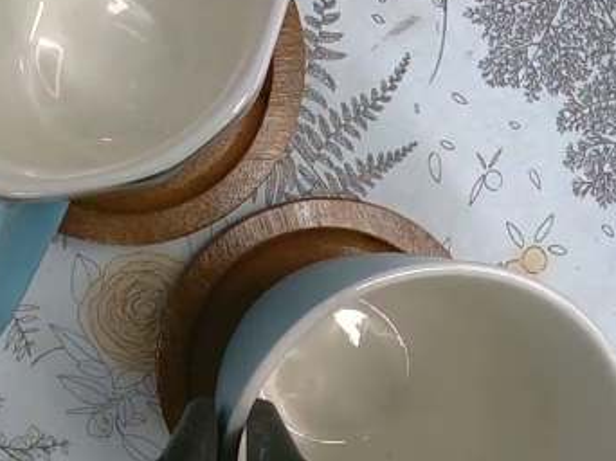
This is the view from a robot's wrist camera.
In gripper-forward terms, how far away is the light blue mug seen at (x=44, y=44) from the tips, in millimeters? 117 millimeters
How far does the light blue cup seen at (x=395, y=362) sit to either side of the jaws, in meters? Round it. right 0.05 meters
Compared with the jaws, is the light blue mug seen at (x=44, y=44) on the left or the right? left
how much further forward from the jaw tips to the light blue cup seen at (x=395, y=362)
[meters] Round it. 0.05 meters
